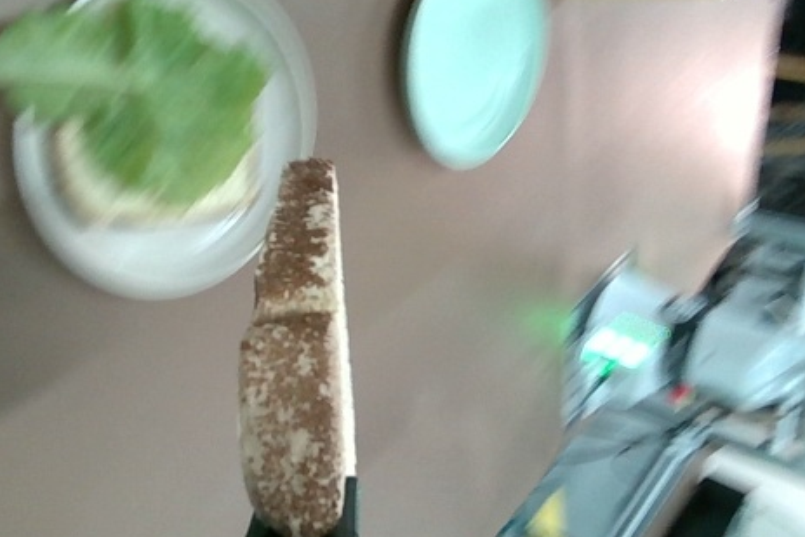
- how wide would u say the lettuce at column 160, row 96 is
Report lengths in cm. Just the number.
= 10.2
- Quick one: depth of the lettuce at column 160, row 96? Report lengths in cm. Just the number.
= 40.2
- Figure out the length of the lettuce at column 160, row 96. Report lengths in cm. Just the number.
= 15.2
- Where along the depth axis is the plate at column 477, row 32, counting from the camera? Report lengths in cm. Just the number.
= 63.0
